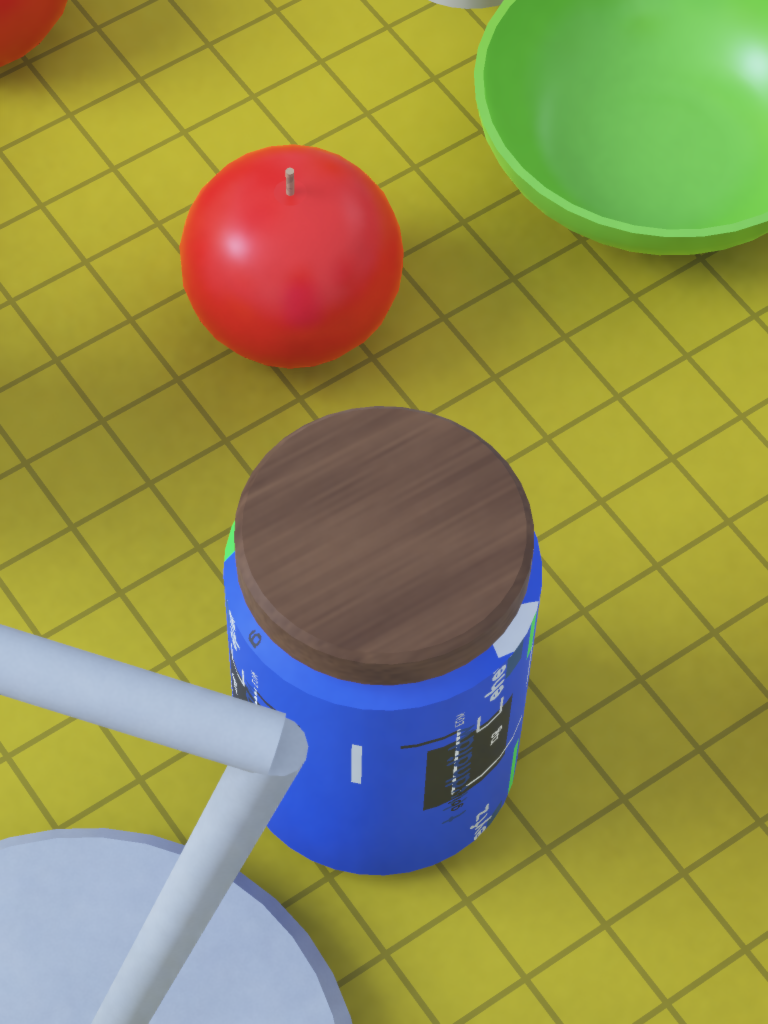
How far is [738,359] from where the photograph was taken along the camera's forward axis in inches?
31.98

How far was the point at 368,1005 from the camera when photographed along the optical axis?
699 mm

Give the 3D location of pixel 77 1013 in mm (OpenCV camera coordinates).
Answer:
(-81, 133, 678)

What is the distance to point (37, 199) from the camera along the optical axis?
0.840 metres

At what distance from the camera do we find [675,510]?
30.82 inches

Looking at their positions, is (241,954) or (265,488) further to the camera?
(241,954)

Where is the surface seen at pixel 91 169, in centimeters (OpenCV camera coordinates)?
(-9.7, -11.3, 84.7)

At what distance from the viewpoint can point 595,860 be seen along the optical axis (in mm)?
722

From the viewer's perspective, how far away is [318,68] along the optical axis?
872 mm

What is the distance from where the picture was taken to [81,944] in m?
0.688

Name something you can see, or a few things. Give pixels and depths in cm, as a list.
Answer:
- jar (386, 631): 61.4 cm

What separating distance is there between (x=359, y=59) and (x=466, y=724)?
310mm

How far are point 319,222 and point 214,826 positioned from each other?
1.016 ft

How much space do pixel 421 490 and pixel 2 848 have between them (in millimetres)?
164

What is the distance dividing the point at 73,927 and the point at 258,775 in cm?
24.7

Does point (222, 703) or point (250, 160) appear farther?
point (250, 160)

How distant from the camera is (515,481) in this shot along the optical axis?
0.637 m
